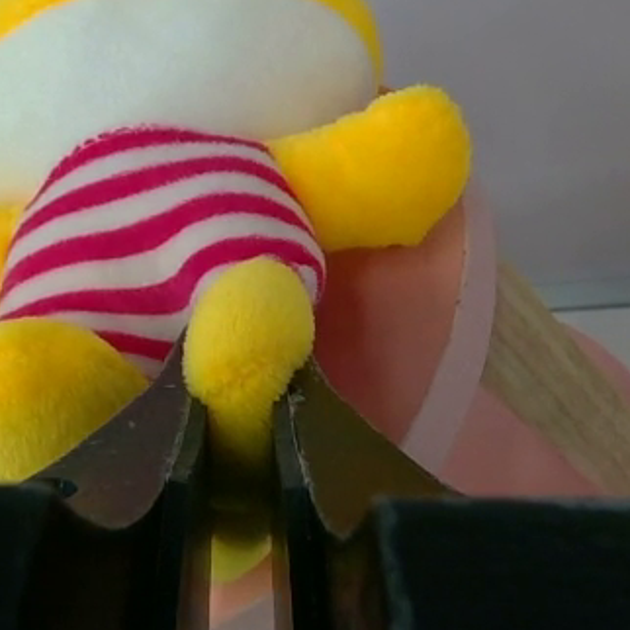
Relative to the jaws, the side-to-side position of the board near (x=411, y=317) is 3.7 centimetres right.
Moving straight along its axis, the tool tip reaches the level of the board near (x=411, y=317) after 1.7 centimetres.
